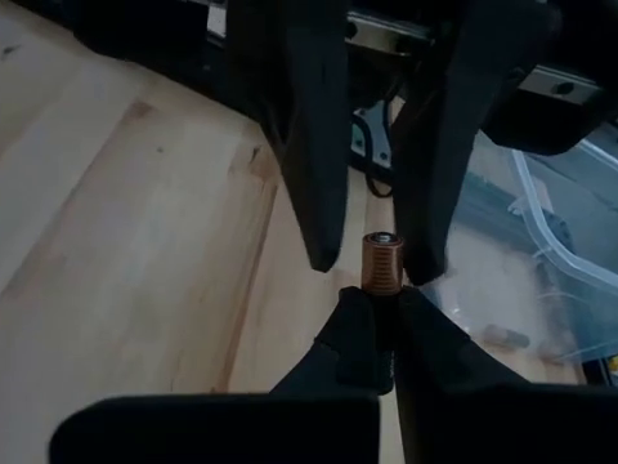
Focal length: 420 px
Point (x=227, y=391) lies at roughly 27 centimetres from the camera.
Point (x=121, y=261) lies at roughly 28 centimetres from the camera.
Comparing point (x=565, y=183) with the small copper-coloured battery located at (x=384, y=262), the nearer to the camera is the small copper-coloured battery located at (x=384, y=262).
